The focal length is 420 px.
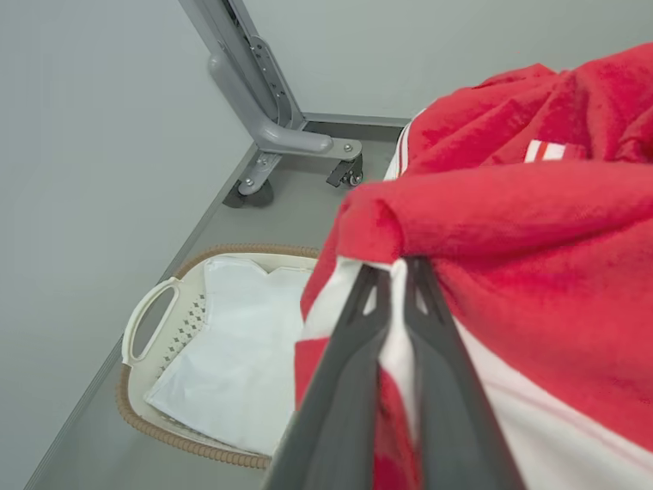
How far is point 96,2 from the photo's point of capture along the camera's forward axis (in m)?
0.52

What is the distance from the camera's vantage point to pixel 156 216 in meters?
0.66

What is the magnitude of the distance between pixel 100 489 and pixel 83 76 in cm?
52.3

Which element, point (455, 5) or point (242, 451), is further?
point (455, 5)

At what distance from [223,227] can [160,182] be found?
0.605 ft

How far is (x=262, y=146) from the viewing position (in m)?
0.80

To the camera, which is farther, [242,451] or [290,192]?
[290,192]

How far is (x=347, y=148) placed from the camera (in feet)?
2.48

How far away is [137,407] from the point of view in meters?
0.51

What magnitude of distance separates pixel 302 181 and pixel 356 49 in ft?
0.88

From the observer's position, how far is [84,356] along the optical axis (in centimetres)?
61.1

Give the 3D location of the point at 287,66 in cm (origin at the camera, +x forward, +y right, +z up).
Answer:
(73.9, -6.6, 31.2)

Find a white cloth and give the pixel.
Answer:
(228,357)

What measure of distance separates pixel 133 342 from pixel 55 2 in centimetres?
41.2

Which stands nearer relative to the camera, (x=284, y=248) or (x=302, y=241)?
(x=284, y=248)

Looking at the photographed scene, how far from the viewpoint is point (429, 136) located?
0.28 meters

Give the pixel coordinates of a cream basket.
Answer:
(146,329)

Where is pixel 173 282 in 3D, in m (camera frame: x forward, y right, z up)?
(0.592, -0.203, -0.050)

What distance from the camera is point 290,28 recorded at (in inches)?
26.41

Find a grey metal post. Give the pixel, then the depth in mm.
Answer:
(237, 39), 675 mm
